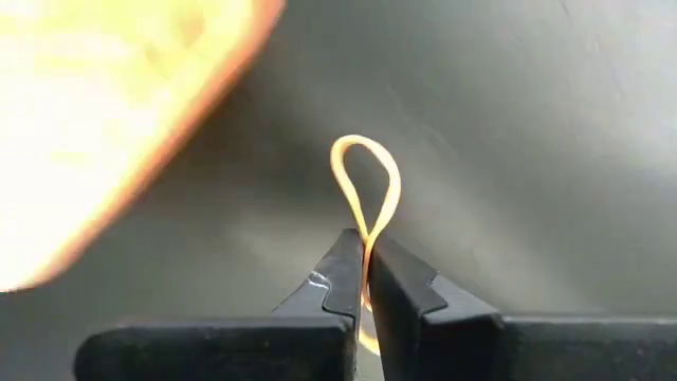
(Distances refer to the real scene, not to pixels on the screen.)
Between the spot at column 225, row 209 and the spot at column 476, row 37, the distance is 16.1 cm.
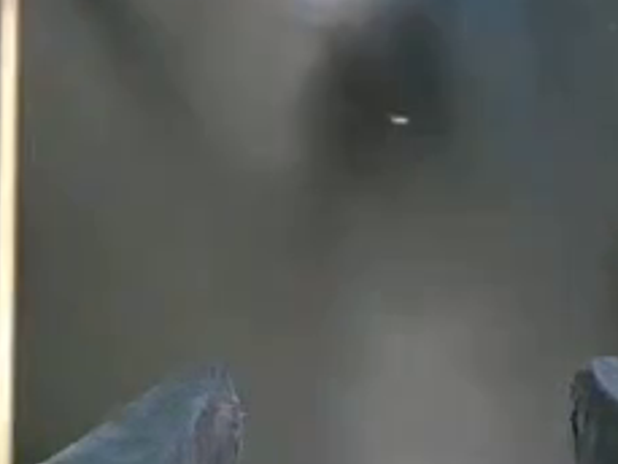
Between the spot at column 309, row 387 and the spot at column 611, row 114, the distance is 18.5 cm.
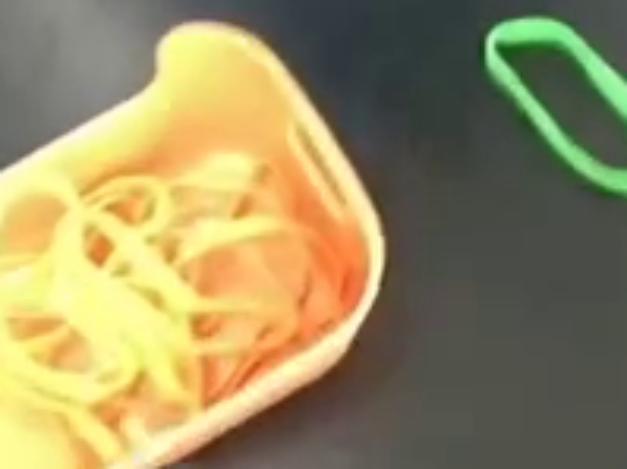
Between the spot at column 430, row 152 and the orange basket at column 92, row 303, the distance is 12.0 cm.
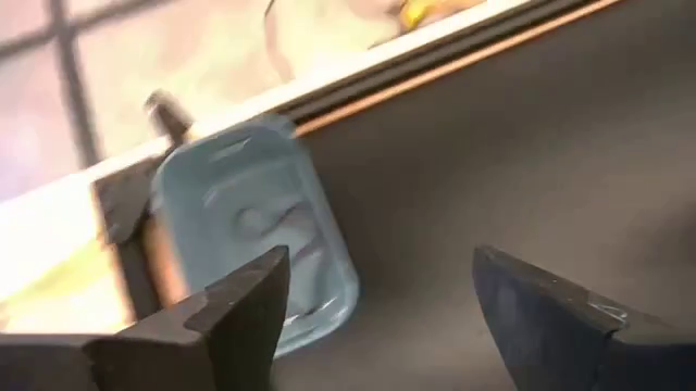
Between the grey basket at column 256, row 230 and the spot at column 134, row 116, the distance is 124.5 cm.
